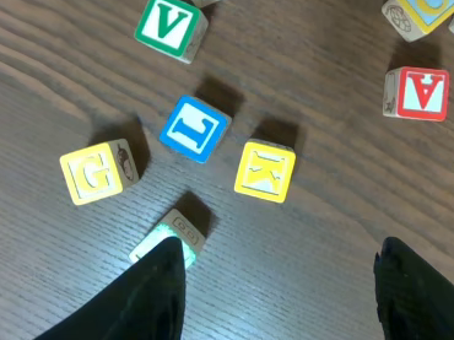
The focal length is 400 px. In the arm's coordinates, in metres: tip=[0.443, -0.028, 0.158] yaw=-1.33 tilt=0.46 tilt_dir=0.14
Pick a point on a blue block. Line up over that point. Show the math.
Blue block: pixel (196, 124)
Spot straight below the gripper: (264, 179)
Gap right in the picture ≈ -0.039 m
Gap up in the picture ≈ 0.031 m
Picture right, in the arm's axes = (cos(yaw), sin(yaw)) = (cos(-1.33), sin(-1.33)) = (0.238, -0.971)
Picture up, in the arm's axes = (-sin(yaw), cos(yaw)) = (0.971, 0.238)
Move = gap right × picture right + gap up × picture up = -0.039 × (0.238, -0.971) + 0.031 × (0.971, 0.238) = (0.021, 0.045) m
New position = tip + move = (0.443, -0.028) + (0.021, 0.045) = (0.464, 0.017) m
Distance to move = √(0.021² + 0.045²) = 0.050 m
Lined up before the move (within 0.02 m)? 0.050 ≥ 0.02, so no
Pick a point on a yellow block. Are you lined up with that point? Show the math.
Yellow block: pixel (268, 161)
Spot straight below the gripper: (264, 179)
Gap right in the picture ≈ 0.001 m
Gap up in the picture ≈ 0.010 m
Picture right, in the arm's axes = (cos(yaw), sin(yaw)) = (cos(-1.33), sin(-1.33)) = (0.238, -0.971)
Picture up, in the arm's axes = (-sin(yaw), cos(yaw)) = (0.971, 0.238)
Move = gap right × picture right + gap up × picture up = 0.001 × (0.238, -0.971) + 0.010 × (0.971, 0.238) = (0.010, 0.001) m
New position = tip + move = (0.443, -0.028) + (0.010, 0.001) = (0.453, -0.027) m
Distance to move = √(0.010² + 0.001²) = 0.010 m
Lined up (within 0.02 m)? 0.010 < 0.02, so yes
